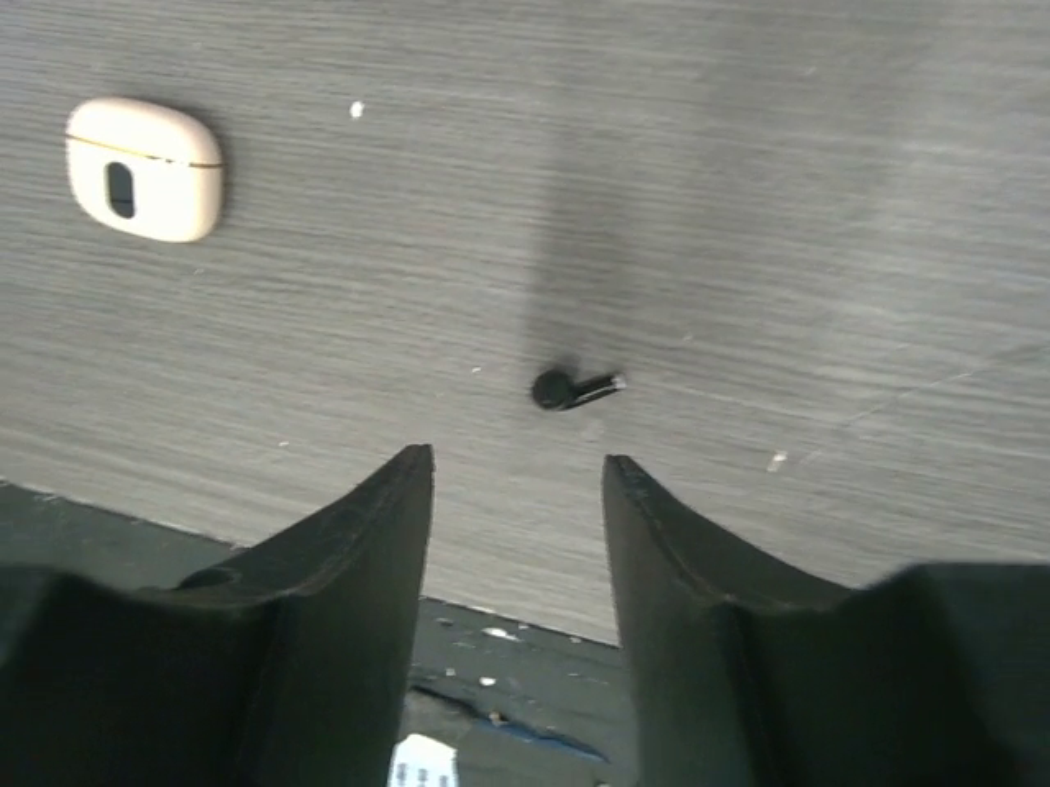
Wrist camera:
**To pick up the cream case at pixel [143, 163], how wide is it across?**
Roughly 5.1 cm

**Estimate the camera's range to the cream case at pixel [143, 163].**
Roughly 21.0 cm

